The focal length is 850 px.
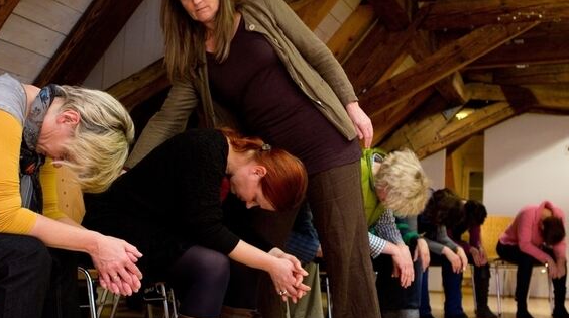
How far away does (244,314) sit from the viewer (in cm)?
201

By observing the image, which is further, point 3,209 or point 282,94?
point 282,94

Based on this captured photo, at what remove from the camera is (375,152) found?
324cm

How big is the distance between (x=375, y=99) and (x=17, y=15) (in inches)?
133

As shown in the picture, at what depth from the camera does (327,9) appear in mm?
5174

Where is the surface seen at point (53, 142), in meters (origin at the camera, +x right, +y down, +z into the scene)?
(-0.45, -0.03, 1.64)

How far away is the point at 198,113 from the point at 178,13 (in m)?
0.34

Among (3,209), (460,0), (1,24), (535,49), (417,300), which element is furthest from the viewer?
(535,49)

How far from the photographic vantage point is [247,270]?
2049 millimetres

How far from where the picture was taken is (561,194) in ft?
28.6

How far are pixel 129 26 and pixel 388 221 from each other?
1.75m

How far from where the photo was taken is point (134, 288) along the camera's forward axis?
1.69 m

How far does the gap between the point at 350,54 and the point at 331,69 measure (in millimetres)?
4062

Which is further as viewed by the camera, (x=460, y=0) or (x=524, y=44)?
(x=524, y=44)

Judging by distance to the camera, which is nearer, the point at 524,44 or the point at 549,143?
the point at 524,44

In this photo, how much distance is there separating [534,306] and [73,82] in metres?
4.72

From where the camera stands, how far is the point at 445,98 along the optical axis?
8.63 meters

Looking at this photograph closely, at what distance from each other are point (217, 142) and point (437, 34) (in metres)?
5.44

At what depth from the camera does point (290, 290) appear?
78.8 inches

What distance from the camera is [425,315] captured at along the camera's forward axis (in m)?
4.80

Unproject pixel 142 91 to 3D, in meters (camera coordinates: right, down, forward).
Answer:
(-0.71, -0.34, 4.29)

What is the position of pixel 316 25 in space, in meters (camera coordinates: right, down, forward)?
(0.19, -0.81, 5.16)

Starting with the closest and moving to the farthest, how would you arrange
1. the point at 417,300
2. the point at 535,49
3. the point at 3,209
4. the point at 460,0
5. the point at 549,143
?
the point at 3,209, the point at 417,300, the point at 460,0, the point at 535,49, the point at 549,143
